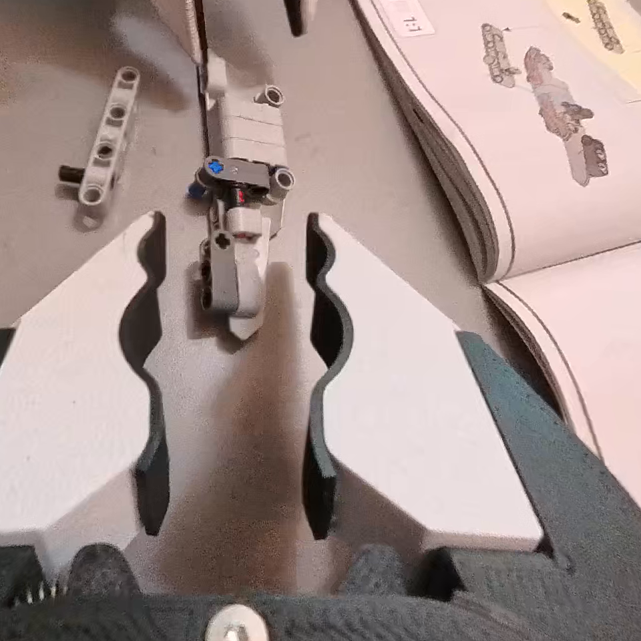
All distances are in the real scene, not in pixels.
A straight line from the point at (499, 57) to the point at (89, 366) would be 0.199 m long.
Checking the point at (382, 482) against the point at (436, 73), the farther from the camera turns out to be the point at (436, 73).
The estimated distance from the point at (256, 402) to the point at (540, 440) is 0.091 m.
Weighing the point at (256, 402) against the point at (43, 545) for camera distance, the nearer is the point at (43, 545).
